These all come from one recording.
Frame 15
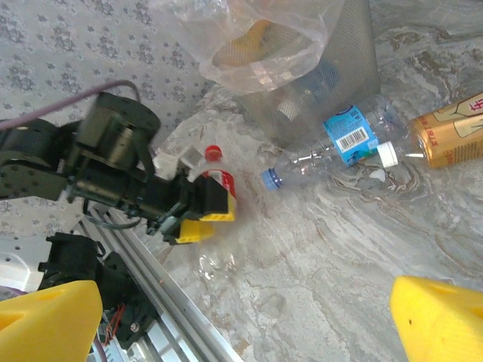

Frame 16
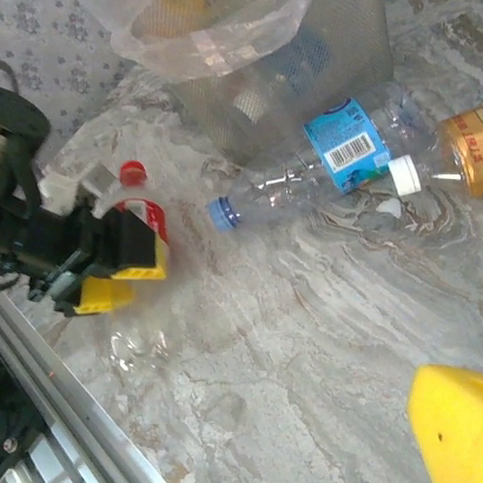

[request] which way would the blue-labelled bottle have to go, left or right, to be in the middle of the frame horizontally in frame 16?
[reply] left
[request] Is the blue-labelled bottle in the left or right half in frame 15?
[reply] right
